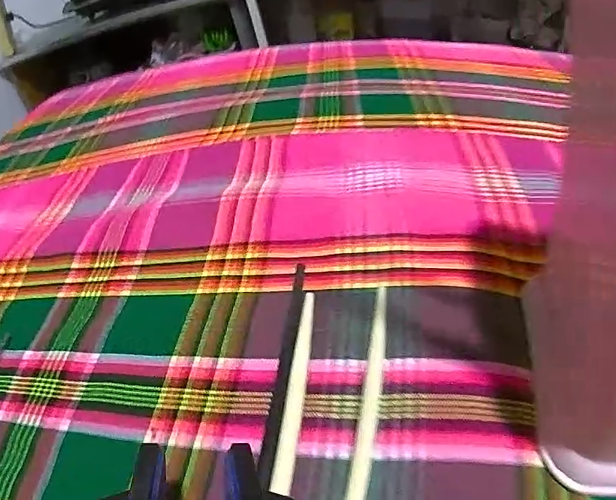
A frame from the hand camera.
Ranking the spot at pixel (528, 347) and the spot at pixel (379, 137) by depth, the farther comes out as the spot at pixel (379, 137).
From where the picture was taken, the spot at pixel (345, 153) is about 10.9 inches away.
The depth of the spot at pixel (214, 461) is 5.7 inches.
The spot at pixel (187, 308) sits 7.9 inches from the camera.
